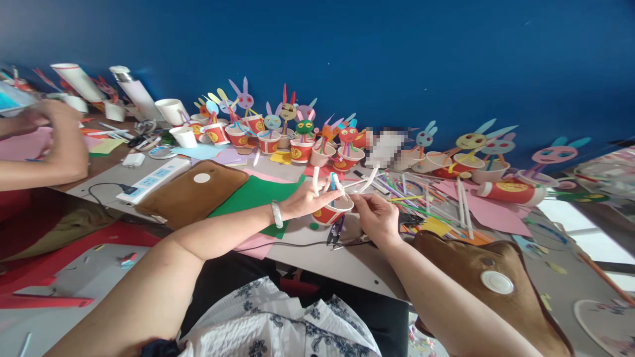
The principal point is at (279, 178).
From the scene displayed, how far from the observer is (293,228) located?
35.5 cm

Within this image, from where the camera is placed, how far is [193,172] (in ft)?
1.379

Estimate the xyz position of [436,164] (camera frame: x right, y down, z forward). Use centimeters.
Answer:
(46.2, -5.3, 46.4)

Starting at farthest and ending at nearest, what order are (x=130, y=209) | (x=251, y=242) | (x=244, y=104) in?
(x=244, y=104), (x=130, y=209), (x=251, y=242)

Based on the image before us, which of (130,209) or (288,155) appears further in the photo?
(288,155)

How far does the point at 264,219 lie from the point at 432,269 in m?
0.272

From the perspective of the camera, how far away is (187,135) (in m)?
0.513

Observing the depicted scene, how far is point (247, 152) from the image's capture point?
54.9cm

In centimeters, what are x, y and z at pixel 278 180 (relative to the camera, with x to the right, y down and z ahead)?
(-0.2, 0.8, 45.9)

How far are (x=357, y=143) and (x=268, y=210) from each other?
0.376m

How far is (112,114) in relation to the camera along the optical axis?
62.2 centimetres

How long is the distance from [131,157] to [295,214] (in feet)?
1.794

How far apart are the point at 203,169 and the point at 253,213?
0.243 m

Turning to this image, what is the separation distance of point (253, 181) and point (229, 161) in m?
0.139

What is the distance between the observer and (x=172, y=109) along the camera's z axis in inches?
19.65

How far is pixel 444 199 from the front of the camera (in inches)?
17.35

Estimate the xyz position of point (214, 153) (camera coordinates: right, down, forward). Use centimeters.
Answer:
(-22.4, -11.3, 54.2)

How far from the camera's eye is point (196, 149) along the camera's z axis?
1.794ft

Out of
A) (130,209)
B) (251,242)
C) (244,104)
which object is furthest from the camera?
(244,104)

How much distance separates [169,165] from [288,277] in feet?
2.668

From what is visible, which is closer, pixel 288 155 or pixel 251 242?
pixel 251 242

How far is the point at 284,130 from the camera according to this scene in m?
0.530
